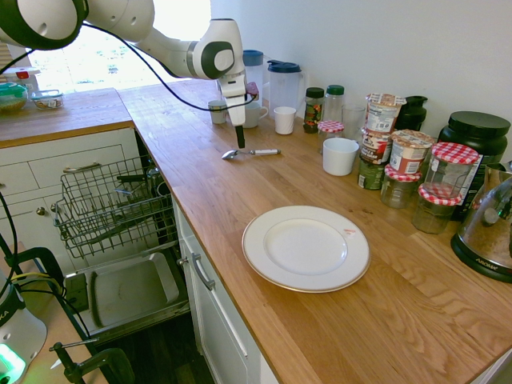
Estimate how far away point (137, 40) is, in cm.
59.9
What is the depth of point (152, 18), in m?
0.581
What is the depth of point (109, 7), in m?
0.511
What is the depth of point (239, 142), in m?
0.930
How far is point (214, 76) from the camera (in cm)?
75.4
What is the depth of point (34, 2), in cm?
38.5
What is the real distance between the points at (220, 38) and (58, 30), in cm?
41.0
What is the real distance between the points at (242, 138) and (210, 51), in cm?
27.2
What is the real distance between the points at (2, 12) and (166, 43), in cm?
41.3
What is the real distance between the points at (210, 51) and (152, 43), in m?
0.134
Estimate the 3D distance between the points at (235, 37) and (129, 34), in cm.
29.6
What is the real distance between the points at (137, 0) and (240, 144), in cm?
46.9
